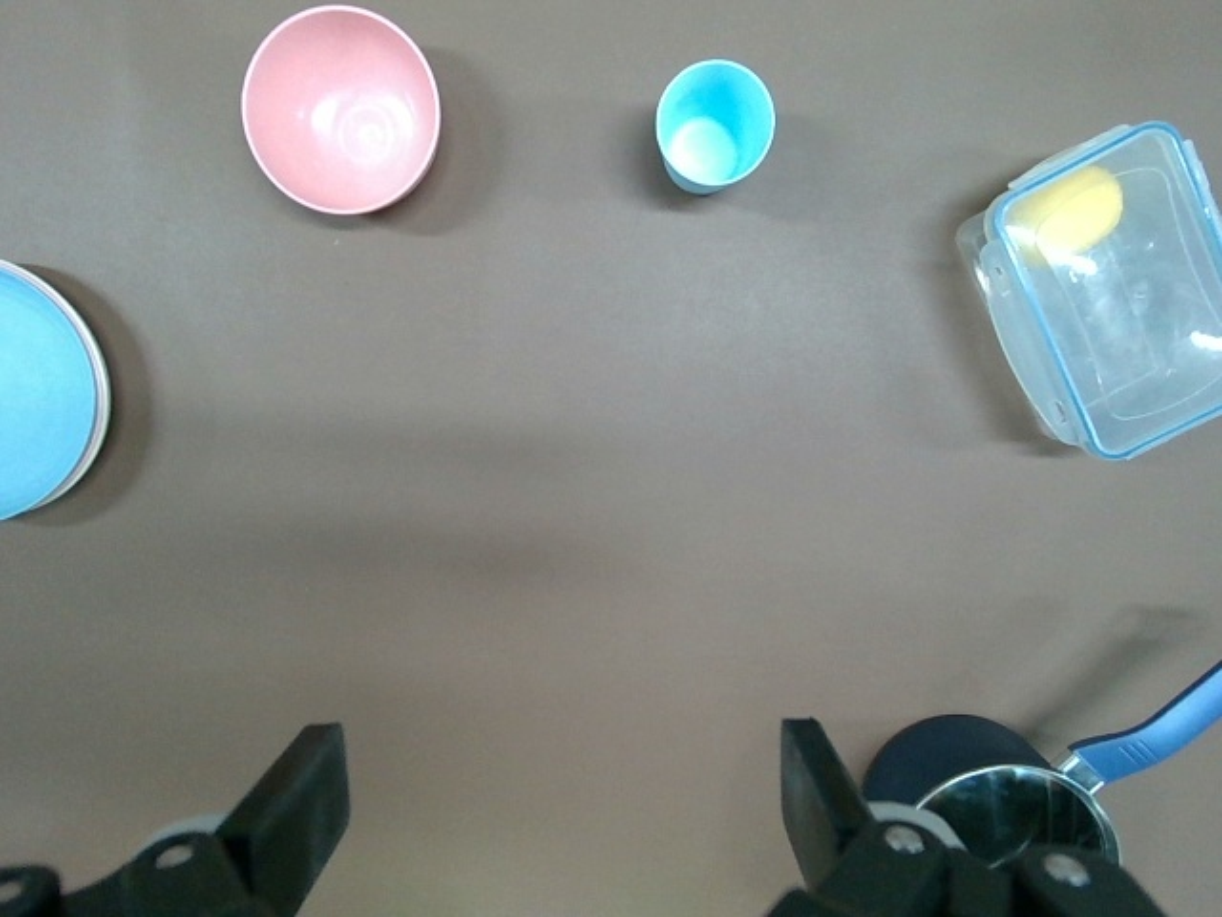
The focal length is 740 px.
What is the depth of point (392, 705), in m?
0.616
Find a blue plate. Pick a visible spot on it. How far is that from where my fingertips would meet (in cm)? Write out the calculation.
Where the fingertips would meet: at (567, 730), depth ~ 16.4 cm
Blue plate: at (33, 413), depth ~ 55.8 cm
Forward = object depth - fingertip depth = 55.8 - 16.4 = 39.4 cm
Right of the fingertips ~ -43.4 cm
Down from the fingertips ~ -9.6 cm
Straight-line distance = sqrt(forward**2 + right**2 + down**2) = sqrt(39.4**2 + (-43.4)**2 + (-9.6)**2) = 59.4 cm
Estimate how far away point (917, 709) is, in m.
0.617
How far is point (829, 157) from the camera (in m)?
0.556
